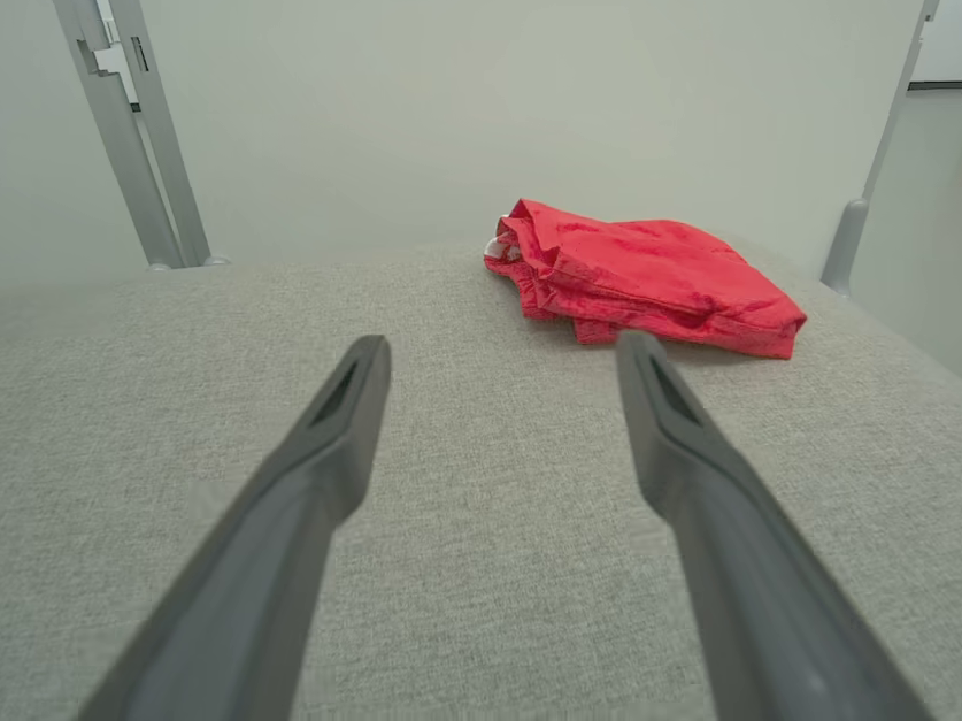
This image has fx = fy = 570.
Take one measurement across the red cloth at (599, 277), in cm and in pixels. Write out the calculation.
Physical span ≈ 19.3 cm
Edge pixels: (485, 261), (796, 306)
Span in pixels = √((796 − 485)² + (306 − 261)²) = 314 px
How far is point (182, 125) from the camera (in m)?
0.646
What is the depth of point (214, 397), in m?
0.282
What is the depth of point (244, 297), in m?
0.378
